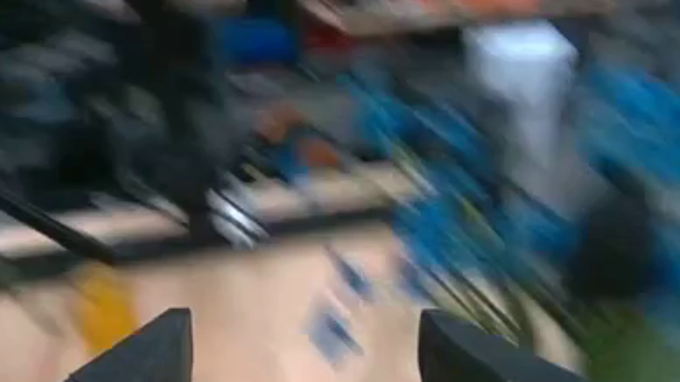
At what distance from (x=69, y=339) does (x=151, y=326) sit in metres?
0.609

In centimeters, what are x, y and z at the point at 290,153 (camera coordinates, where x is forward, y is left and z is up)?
(204.2, 18.6, 13.3)

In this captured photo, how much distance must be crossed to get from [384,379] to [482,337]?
19.39 inches

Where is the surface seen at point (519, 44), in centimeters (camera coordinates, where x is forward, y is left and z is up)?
(297.0, -85.3, 70.5)

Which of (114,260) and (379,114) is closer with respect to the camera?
(379,114)

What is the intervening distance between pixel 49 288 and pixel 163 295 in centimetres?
16.6

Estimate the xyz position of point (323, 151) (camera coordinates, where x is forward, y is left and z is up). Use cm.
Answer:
(207.4, 6.8, 14.0)

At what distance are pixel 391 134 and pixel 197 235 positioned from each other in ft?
1.511

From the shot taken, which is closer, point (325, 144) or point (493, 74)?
point (325, 144)

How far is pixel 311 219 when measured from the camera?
2.742 ft

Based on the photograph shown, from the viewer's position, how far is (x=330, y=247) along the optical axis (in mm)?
792

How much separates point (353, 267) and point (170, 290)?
23.8cm

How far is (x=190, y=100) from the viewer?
0.676 metres

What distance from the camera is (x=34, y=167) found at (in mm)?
2685

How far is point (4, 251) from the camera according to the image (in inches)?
30.05

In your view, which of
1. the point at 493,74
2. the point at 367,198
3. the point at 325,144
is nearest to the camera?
the point at 367,198

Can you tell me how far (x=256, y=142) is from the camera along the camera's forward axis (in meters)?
2.063

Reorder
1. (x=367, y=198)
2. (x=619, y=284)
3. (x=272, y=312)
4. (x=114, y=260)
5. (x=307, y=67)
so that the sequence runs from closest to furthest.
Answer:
(x=619, y=284), (x=272, y=312), (x=114, y=260), (x=367, y=198), (x=307, y=67)

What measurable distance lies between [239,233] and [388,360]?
302 millimetres

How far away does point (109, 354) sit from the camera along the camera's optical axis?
0.252 feet

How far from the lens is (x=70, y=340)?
60.9 centimetres

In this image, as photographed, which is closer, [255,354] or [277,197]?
[255,354]

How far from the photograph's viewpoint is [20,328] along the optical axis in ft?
2.063
